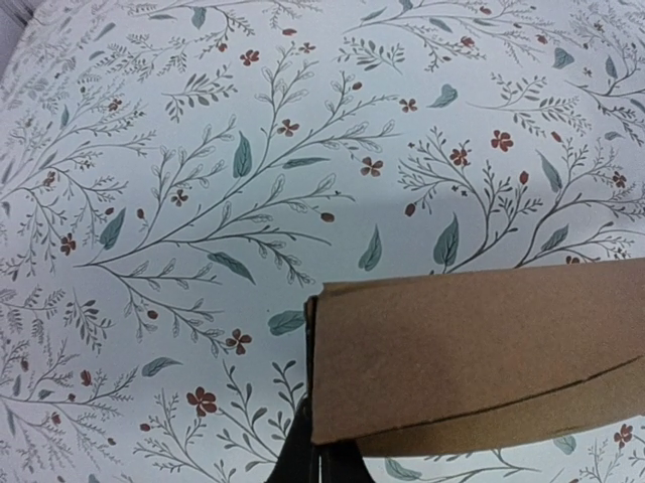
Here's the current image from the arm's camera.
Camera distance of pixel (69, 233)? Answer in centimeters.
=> 22.6 cm
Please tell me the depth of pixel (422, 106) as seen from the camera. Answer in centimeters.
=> 21.6 cm
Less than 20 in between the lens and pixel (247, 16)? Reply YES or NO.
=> YES
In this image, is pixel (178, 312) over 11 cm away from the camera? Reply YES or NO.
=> YES
